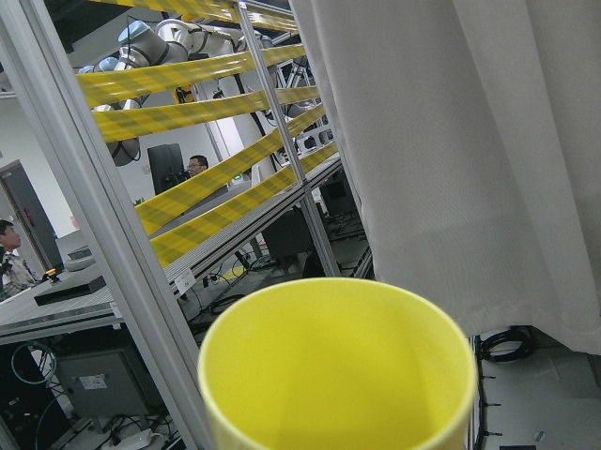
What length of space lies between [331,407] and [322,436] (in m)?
0.01

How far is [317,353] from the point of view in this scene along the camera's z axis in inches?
6.25

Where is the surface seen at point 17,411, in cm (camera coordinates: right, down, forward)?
(-123.9, 80.8, 189.5)

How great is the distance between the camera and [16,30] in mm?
290

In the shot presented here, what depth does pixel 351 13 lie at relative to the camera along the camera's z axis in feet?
2.58

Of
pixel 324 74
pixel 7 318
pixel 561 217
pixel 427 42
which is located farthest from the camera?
pixel 7 318

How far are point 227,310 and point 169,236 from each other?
124.5 centimetres

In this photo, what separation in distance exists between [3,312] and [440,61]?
184.3 centimetres

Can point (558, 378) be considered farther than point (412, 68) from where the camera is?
Yes

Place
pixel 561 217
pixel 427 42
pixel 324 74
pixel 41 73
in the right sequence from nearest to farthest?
pixel 41 73
pixel 561 217
pixel 427 42
pixel 324 74

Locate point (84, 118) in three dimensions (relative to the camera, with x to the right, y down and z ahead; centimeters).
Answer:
(-15.4, -7.7, 31.0)

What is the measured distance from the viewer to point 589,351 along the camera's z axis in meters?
0.76

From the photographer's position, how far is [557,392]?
133.1cm

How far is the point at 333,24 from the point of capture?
78.7 centimetres

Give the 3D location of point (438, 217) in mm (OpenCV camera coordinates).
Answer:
(269, -17, 854)

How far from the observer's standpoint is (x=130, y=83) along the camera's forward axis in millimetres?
1295

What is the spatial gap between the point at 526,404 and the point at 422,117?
1025mm

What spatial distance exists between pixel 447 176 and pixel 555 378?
96.4 cm

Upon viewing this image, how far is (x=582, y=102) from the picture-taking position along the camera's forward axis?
0.71 meters

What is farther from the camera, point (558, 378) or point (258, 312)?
point (558, 378)

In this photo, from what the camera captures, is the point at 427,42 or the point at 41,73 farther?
the point at 427,42

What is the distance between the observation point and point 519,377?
1.45 m

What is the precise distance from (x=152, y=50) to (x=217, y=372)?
173.4cm
